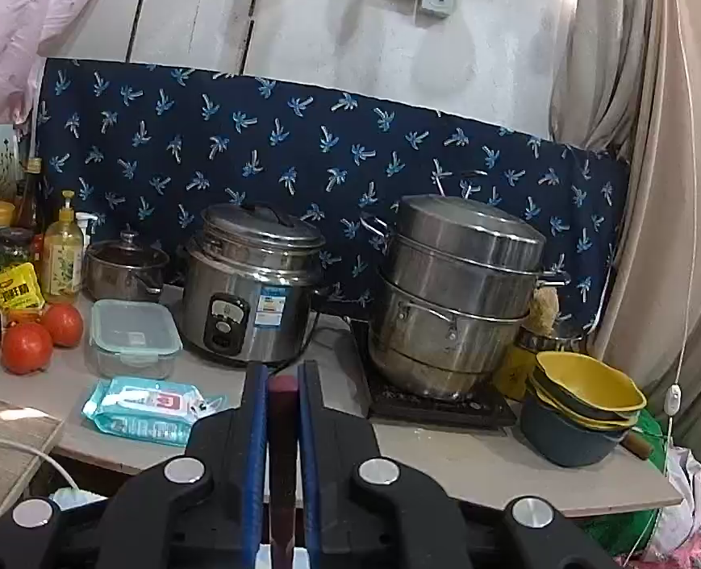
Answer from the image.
Find the depth of the point at 162,248.
approx. 110.5 centimeters
How far from the camera would you say the point at 594,81 is?
approx. 108.0 centimeters
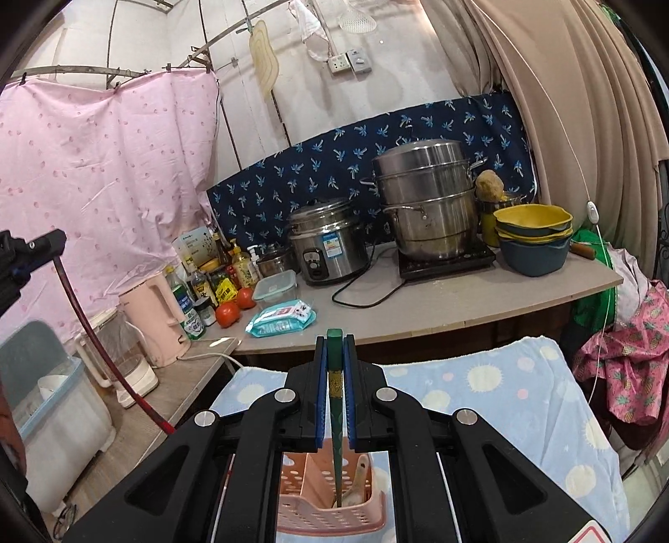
Find the depth of the point at 294,421.
approx. 7.0 centimeters
How far from the camera would you say the point at 449,437 is?
approx. 6.2 centimeters
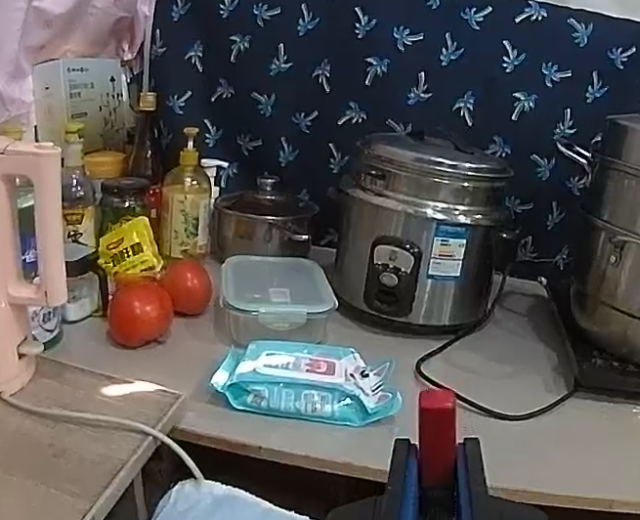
Find the depth of the point at 20,411.
approx. 52.8 centimeters
How far from the camera would you say the point at 536,188 is?
approx. 103.4 centimeters
